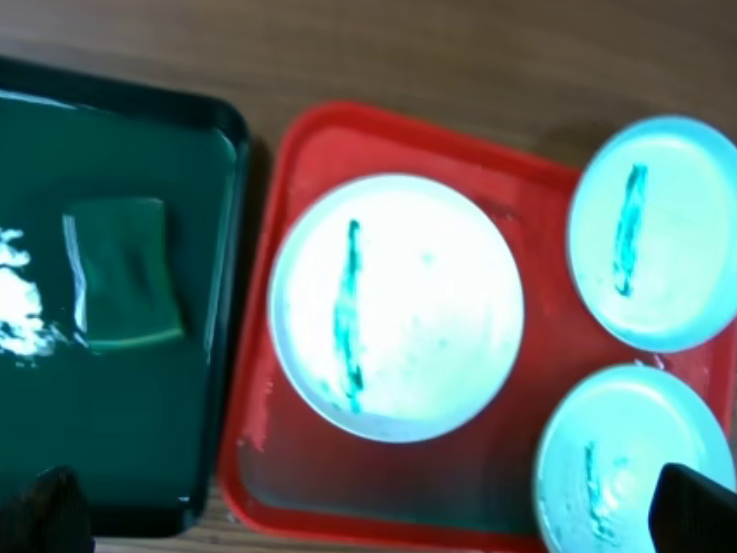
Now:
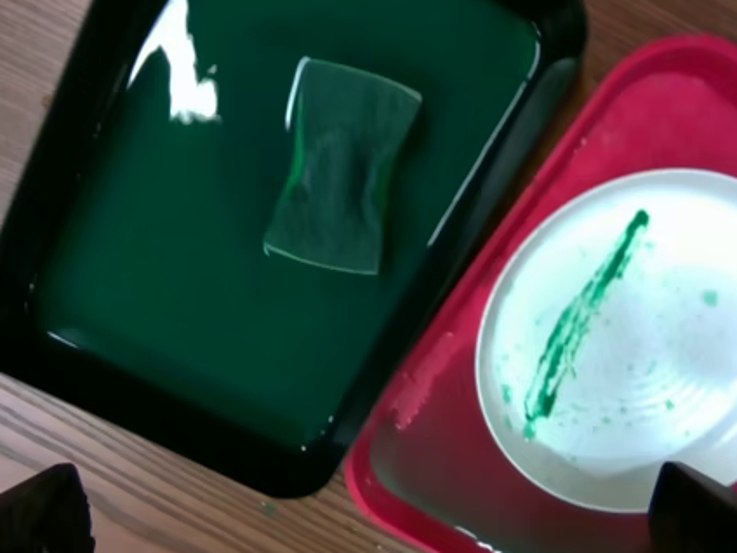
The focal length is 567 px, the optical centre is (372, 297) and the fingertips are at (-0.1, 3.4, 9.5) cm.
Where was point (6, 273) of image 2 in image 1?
out of view
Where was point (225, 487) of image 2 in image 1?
out of view
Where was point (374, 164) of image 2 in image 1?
[146, 256]
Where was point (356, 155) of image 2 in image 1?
[129, 254]
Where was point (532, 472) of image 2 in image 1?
[373, 433]
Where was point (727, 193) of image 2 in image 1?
[400, 187]
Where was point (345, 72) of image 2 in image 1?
[98, 203]
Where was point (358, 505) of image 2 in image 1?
[253, 528]
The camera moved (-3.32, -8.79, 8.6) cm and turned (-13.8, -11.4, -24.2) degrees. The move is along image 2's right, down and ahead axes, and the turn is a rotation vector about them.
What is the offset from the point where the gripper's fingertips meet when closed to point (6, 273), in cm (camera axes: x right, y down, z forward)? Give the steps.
Same point in image 1: out of view, so can't triangulate
Depth ≈ 26.6 cm
Right of the camera ≈ -17.4 cm
Down from the camera ≈ -1.1 cm
From the fingertips = (right, down, depth) − fingertips = (-17.4, -1.1, 26.6) − (-0.1, 3.4, 9.5) = (-17.3, -4.5, 17.1) cm
Between the fingers? no
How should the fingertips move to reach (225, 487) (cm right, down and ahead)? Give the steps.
Same point in image 1: out of view, so can't triangulate
Depth ≈ 32.4 cm
Right of the camera ≈ -8.5 cm
Down from the camera ≈ 11.0 cm
From the fingertips = (right, down, depth) − fingertips = (-8.5, 11.0, 32.4) − (-0.1, 3.4, 9.5) = (-8.4, 7.6, 22.9) cm
Between the fingers? no
